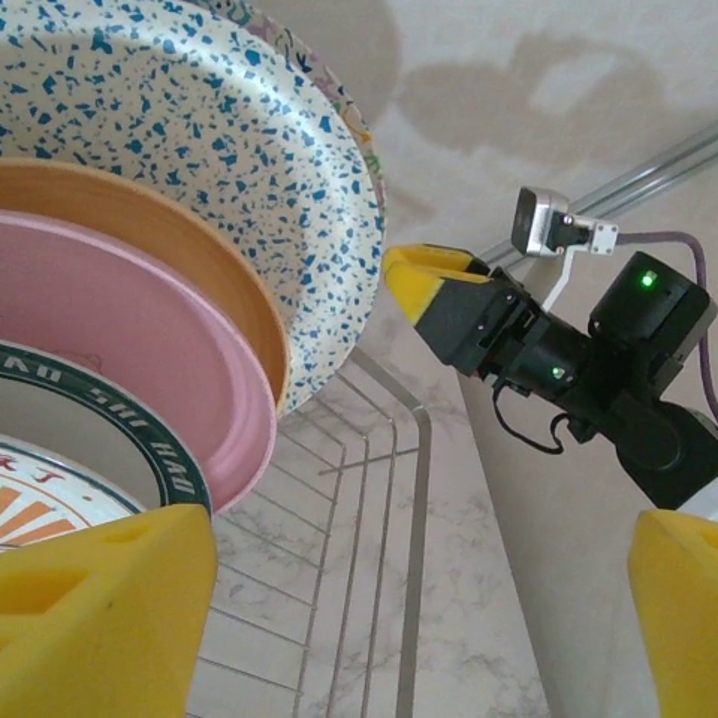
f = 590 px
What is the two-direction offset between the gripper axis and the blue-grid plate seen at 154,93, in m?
Left 0.134 meters and up 0.045 meters

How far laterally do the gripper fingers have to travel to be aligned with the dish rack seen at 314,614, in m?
Left 0.087 meters

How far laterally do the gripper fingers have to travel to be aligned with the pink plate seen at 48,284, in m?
Left 0.152 meters

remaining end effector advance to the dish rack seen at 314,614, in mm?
234 millimeters

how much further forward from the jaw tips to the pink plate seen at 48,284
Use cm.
14.7 centimeters

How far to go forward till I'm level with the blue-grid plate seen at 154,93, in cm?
24.1 centimeters

